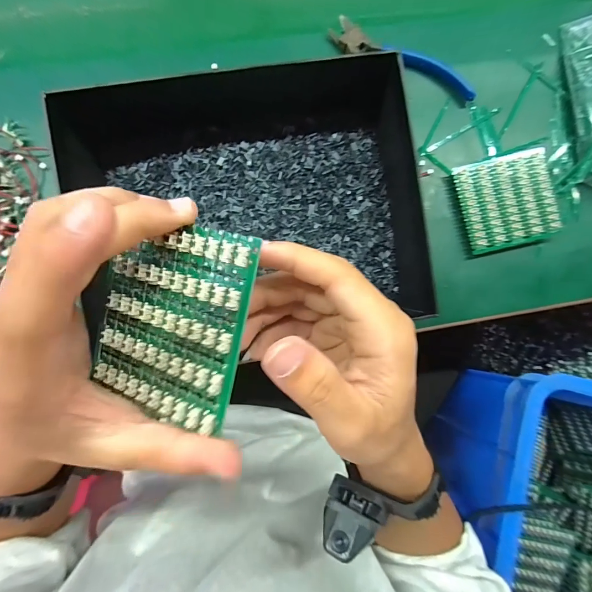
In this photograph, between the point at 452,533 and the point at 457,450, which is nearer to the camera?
the point at 452,533

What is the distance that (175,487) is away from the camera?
333mm

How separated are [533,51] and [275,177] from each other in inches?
11.91

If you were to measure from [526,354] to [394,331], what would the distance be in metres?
0.60

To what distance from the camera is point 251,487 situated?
0.37 m

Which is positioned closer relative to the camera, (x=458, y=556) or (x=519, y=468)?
(x=458, y=556)

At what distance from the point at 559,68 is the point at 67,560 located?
61.4cm

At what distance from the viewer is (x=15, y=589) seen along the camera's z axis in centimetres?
21.2

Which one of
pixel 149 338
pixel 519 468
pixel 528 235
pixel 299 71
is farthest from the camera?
pixel 519 468

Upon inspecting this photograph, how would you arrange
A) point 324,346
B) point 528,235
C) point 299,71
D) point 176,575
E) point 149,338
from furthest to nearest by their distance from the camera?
point 528,235 > point 299,71 > point 176,575 > point 324,346 > point 149,338

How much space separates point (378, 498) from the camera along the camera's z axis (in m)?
0.23

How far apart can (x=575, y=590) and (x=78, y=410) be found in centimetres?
57.3

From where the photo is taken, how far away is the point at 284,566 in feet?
0.86

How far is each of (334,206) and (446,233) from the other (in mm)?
125

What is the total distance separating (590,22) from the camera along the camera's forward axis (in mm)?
336

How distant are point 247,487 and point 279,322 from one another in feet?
0.85

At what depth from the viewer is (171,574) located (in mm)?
245

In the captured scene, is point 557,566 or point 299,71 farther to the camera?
point 557,566

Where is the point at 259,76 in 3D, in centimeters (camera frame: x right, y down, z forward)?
(-3.0, -17.6, 27.6)

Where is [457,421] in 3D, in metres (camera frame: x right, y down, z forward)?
(0.229, 0.178, 0.488)

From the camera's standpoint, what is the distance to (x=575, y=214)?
1.111ft

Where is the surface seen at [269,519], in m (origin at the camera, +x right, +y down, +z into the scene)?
(-0.025, 0.207, 0.320)

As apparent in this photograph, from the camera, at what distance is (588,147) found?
0.33m
